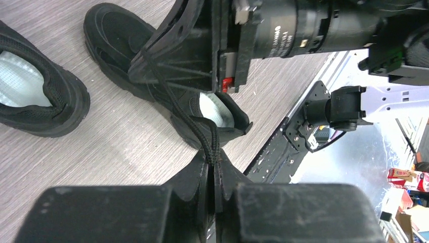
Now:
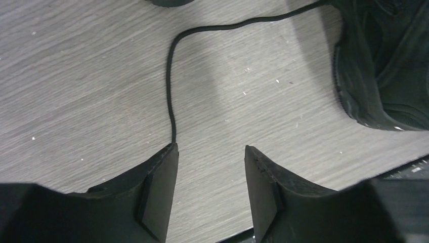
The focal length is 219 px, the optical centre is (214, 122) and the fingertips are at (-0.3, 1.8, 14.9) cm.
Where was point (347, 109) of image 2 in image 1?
[194, 146]
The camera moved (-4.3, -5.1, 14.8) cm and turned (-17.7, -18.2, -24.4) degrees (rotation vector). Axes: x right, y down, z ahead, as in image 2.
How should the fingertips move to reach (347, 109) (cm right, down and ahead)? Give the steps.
Same point in image 1: (194, 146)
Lens distortion: small
Without the rotation = (194, 146) rotated by (17.7, 18.2, 24.4) degrees = (269, 83)
Disparity in x = 269 - 347 = -78 px
Pixels from centre = 269 - 214 = 55 px
Depth = (focal length * move right - pixels from centre * move ahead) / disparity = (219 * (-4.3) - 55 * 14.8) / (-78) = (-941.7 - 814) / (-78) = -1755.7 / (-78) = 22.5 cm
Right of the camera ≈ 13.8 cm
Down from the camera ≈ -1.4 cm
From the fingertips = (right, down, depth) - fingertips = (13.8, -1.4, 22.5) - (-0.3, 1.8, 14.9) = (14.1, -3.2, 7.6) cm
Would the fingertips close on that exact spot? no
